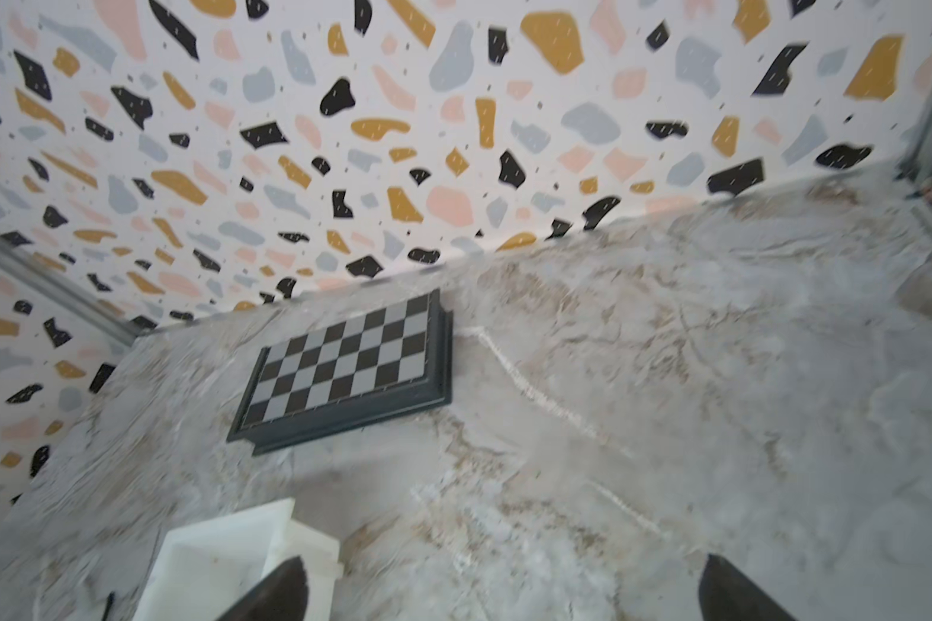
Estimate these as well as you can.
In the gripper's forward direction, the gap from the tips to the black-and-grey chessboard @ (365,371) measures 302 mm.
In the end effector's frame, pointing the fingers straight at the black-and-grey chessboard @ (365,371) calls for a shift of 141 mm to the left and 116 mm down.
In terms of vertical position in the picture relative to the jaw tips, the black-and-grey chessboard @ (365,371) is further up.
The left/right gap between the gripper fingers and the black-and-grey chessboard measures 141 mm to the left.
